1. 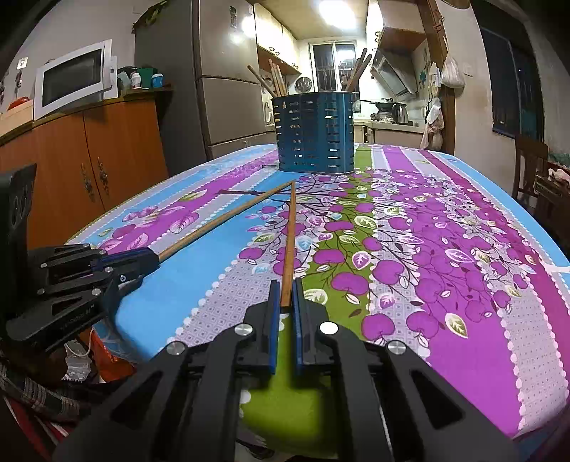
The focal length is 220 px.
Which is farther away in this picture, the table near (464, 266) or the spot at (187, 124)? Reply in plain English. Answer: The spot at (187, 124) is more distant.
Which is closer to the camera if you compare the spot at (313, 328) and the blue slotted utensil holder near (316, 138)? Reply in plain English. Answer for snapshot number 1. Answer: The spot at (313, 328) is nearer.
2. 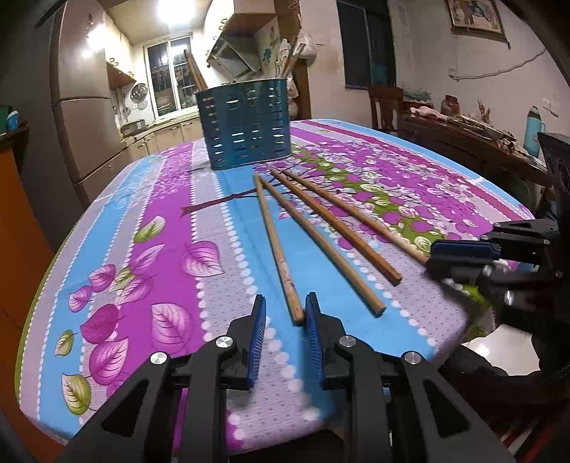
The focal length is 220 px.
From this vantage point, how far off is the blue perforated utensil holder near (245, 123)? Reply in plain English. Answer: 30.7 centimeters, roughly.
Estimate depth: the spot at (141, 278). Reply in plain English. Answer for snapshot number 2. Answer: Its depth is about 16.3 centimeters.
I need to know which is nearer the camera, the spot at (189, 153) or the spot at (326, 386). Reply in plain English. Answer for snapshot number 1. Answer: the spot at (326, 386)
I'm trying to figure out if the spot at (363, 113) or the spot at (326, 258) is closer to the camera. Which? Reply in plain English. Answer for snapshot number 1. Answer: The spot at (326, 258), by the look of it.
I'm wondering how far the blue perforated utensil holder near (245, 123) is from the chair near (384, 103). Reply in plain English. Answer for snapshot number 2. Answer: 195.9 centimeters or so.
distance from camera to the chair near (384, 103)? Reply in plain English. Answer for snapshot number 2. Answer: 158.0 centimeters from the camera.
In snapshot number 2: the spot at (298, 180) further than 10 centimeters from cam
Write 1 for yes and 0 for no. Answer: 1
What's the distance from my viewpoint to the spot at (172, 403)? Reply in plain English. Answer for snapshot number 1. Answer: Somewhere near 4.3 centimeters.
